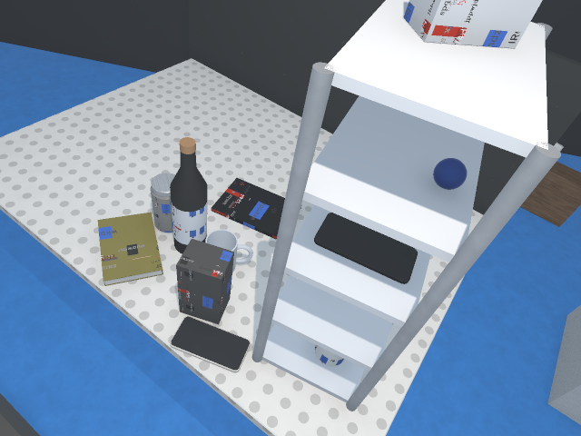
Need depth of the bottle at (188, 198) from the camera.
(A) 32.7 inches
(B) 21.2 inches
(A)
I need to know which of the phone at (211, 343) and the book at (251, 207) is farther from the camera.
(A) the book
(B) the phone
(A)
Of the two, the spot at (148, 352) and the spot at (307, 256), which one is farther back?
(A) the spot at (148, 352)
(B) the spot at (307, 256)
(A)
